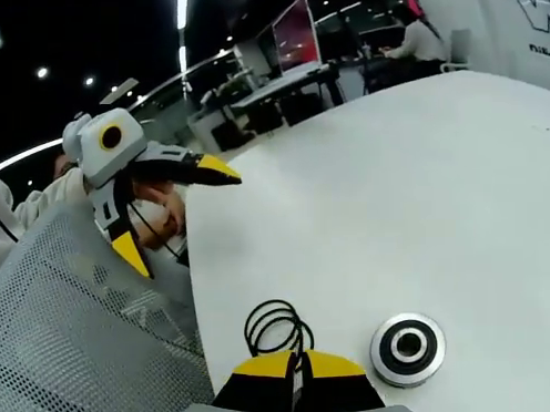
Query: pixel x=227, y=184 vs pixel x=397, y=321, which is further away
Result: pixel x=227, y=184
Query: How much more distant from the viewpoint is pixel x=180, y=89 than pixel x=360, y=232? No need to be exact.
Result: 4087 mm
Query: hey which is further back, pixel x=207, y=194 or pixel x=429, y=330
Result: pixel x=207, y=194
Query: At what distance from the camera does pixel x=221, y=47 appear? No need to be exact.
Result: 3912 mm
